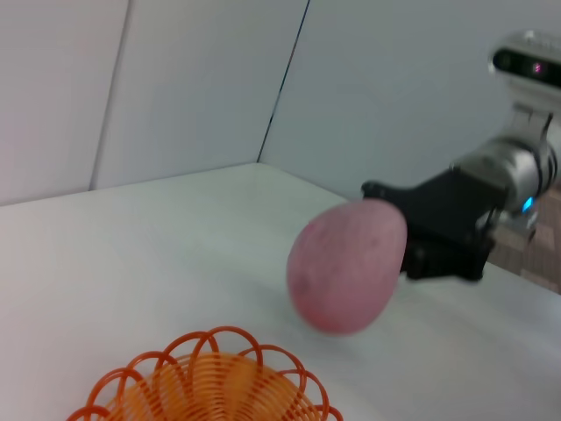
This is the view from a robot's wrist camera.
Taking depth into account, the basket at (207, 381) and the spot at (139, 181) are 0.408 m apart.
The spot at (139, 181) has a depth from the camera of 0.682 m.
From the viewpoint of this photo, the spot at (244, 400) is 0.327 m away.
